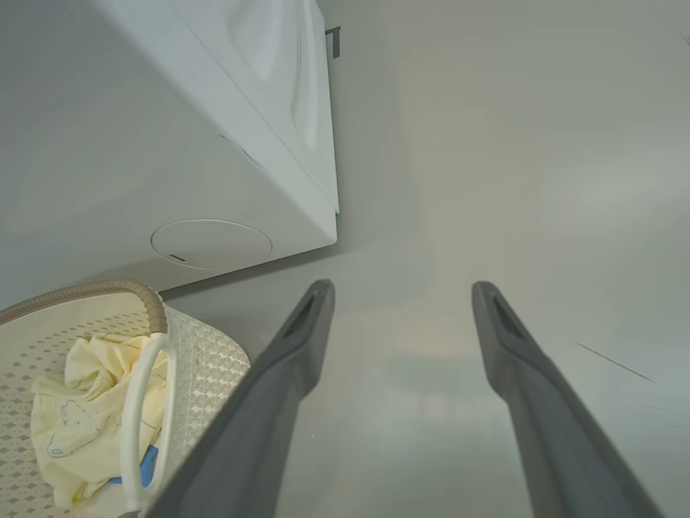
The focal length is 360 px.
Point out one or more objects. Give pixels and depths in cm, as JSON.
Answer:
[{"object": "white washing machine", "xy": [145, 129], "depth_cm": 23.4}, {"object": "basket", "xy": [205, 360], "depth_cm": 31.9}]

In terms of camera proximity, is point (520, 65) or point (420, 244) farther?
point (520, 65)

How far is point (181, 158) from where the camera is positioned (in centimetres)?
25.9

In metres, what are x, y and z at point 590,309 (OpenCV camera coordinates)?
(0.224, 0.047, 0.298)

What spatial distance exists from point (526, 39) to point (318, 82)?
0.967ft

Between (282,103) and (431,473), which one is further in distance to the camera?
(282,103)

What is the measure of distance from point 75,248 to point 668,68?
0.67 m

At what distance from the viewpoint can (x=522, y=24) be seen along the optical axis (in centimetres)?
47.0

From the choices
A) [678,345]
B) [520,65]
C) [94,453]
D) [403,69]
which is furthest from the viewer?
[403,69]

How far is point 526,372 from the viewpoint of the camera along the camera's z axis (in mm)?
72

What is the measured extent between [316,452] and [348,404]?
0.176 ft

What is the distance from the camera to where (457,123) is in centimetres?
44.2

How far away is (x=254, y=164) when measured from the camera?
0.27m

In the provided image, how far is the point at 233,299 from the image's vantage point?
1.509 ft

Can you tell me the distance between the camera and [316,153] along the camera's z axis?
1.272 feet

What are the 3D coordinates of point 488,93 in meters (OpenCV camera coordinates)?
(0.187, -0.218, 0.442)

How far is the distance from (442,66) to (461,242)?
0.940 ft

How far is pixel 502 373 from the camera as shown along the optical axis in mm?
81
